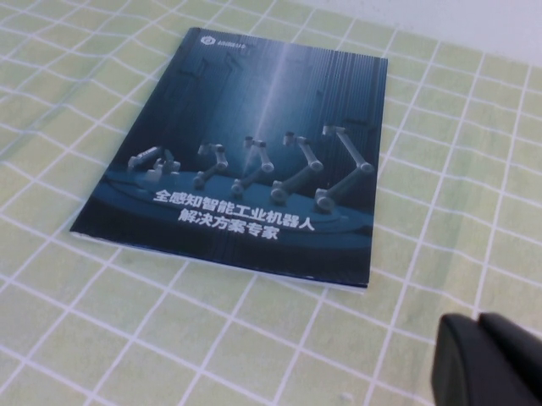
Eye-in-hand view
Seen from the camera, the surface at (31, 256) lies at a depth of 14 in.
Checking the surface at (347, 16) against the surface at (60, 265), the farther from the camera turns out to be the surface at (347, 16).
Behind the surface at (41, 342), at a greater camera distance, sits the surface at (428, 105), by 7 in.
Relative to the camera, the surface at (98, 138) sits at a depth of 17 in.
